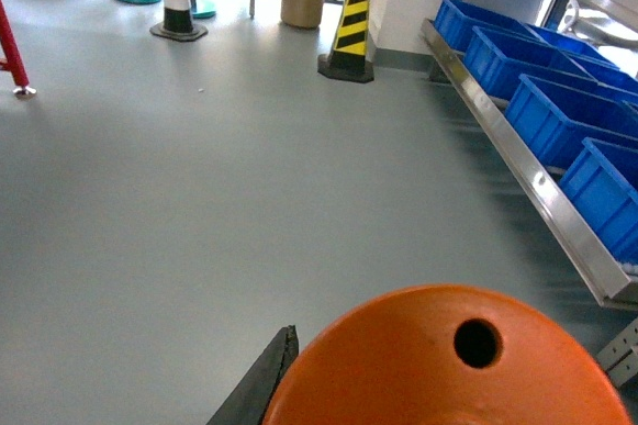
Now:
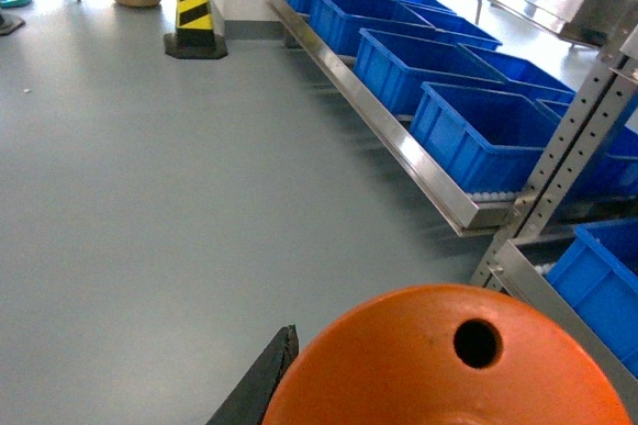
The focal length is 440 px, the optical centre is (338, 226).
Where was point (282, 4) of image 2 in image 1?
[437, 40]
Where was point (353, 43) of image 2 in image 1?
[508, 87]
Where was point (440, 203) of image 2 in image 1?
[583, 266]
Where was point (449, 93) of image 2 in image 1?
[612, 153]
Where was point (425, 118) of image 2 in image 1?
[580, 174]
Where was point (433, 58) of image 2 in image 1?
[590, 112]
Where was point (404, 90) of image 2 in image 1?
[560, 142]
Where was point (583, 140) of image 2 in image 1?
out of view
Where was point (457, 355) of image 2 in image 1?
on the gripper
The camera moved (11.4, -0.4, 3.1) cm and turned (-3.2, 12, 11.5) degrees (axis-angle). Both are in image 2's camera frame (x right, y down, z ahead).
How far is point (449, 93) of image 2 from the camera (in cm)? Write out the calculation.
Match in image 1: (612, 153)
Lens distortion: small
Without the rotation = (612, 153) rotated by (3.2, -12, -11.5) degrees = (481, 95)
Shift in x = 481 - 449 = 32 px
Pixels from centre = 481 - 338 = 143 px
Depth = (focal length × move right - pixels from centre × move ahead) / shift = (440 × 11.4 - 143 × 3.1) / 32 = (5016 - 443.3) / 32 = 4572.7 / 32 = 142.9 cm
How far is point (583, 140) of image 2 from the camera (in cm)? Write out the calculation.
Match in image 1: out of view, so can't triangulate
Estimated depth ≈ 102.1 cm
